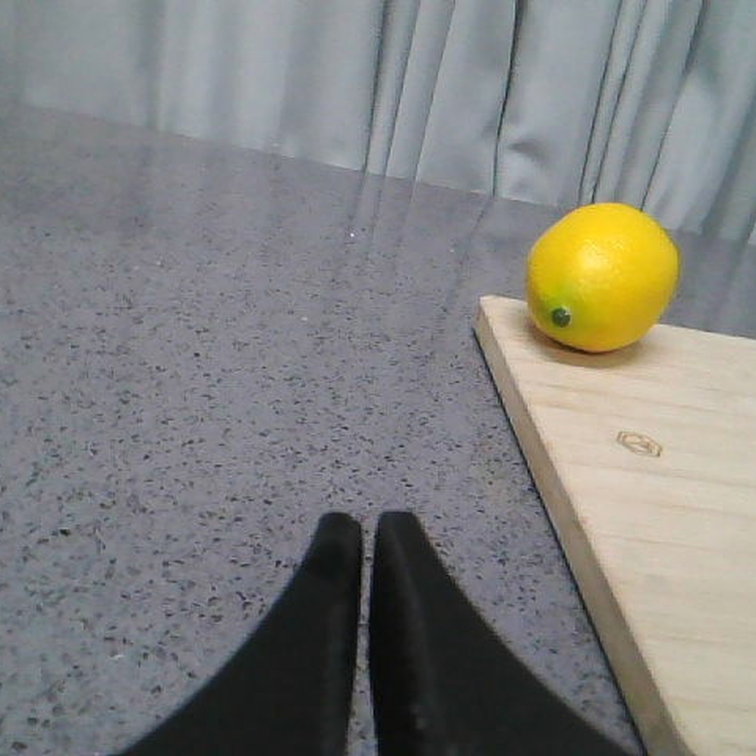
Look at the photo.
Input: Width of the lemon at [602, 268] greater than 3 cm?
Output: yes
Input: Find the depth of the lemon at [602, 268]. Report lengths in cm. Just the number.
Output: 33.5
